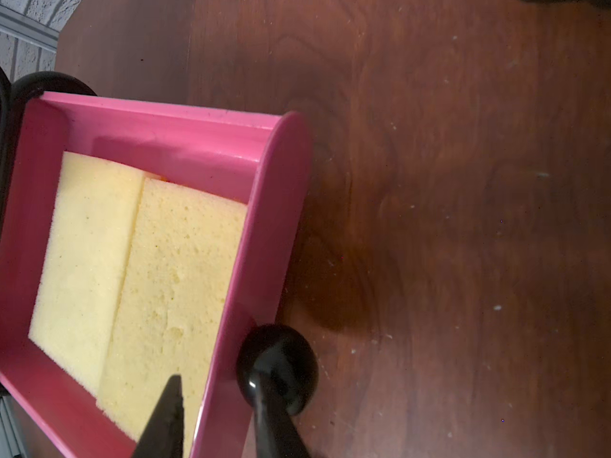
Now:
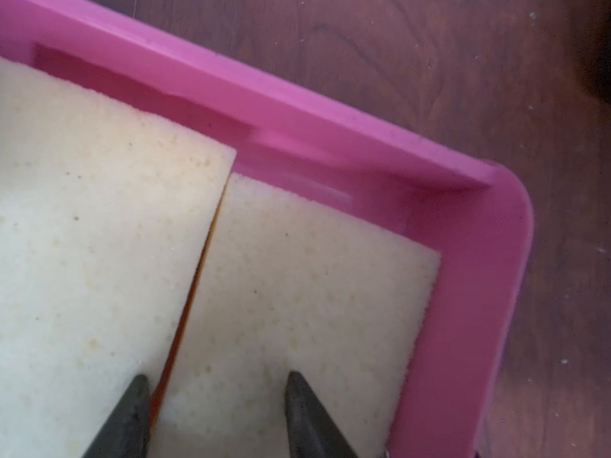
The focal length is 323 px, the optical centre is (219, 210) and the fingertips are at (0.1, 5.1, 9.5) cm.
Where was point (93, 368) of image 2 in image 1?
[93, 291]
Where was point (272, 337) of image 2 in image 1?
[164, 273]
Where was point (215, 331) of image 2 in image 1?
[139, 269]
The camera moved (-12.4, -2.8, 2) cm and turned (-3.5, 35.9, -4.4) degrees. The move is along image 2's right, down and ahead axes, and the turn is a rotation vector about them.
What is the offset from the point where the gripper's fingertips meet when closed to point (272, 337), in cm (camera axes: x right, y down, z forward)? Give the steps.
Same point in image 1: (164, 273)
Lens distortion: small
Corrected for the turn = (164, 273) rotated by (3.5, -35.9, 4.4) degrees = (-115, 257)
Disparity in x = -115 - 272 = -387 px
Pixels from centre = -115 - 219 = -334 px
Depth = (focal length * move right - pixels from centre * move ahead) / disparity = (323 * (-12.4) - (-334) * 2) / (-387) = (-4005.2 - (-668)) / (-387) = -3337.2 / (-387) = 8.6 cm
Right of the camera ~ 1.4 cm
Down from the camera ~ 3.2 cm
From the fingertips = (right, down, depth) - fingertips = (1.4, 3.2, 8.6) - (0.1, 5.1, 9.5) = (1.3, -1.9, -0.9) cm
If I closed now, would that point be between the fingertips? no
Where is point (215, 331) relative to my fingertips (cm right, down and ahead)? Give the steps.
Same point in image 1: (139, 269)
Lens distortion: small
Corrected for the turn = (139, 269) rotated by (3.5, -35.9, 4.4) degrees = (-167, 253)
Disparity in x = -167 - 215 = -382 px
Pixels from centre = -167 - 219 = -386 px
Depth = (focal length * move right - pixels from centre * move ahead) / disparity = (323 * (-12.4) - (-386) * 2) / (-382) = (-4005.2 - (-772)) / (-382) = -3233.2 / (-382) = 8.5 cm
Right of the camera ~ -0.1 cm
Down from the camera ~ 3.0 cm
From the fingertips = (right, down, depth) - fingertips = (-0.1, 3.0, 8.5) - (0.1, 5.1, 9.5) = (-0.2, -2.1, -1.0) cm
If I closed now, would that point be between the fingertips? no
